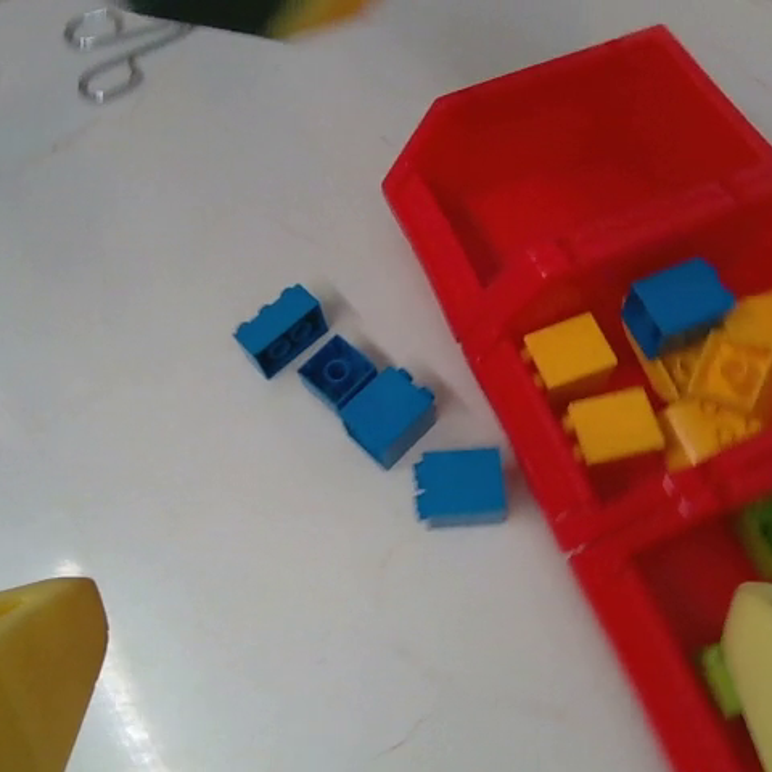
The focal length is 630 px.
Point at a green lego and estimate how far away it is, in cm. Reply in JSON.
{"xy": [713, 663], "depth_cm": 25.8}
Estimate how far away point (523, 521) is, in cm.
32.3
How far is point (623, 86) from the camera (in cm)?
38.3
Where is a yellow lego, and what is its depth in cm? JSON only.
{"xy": [613, 425], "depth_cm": 30.5}
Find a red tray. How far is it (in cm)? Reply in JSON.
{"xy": [557, 180], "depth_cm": 41.3}
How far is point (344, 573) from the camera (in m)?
0.319
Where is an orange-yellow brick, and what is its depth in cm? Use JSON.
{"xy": [742, 377], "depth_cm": 29.9}
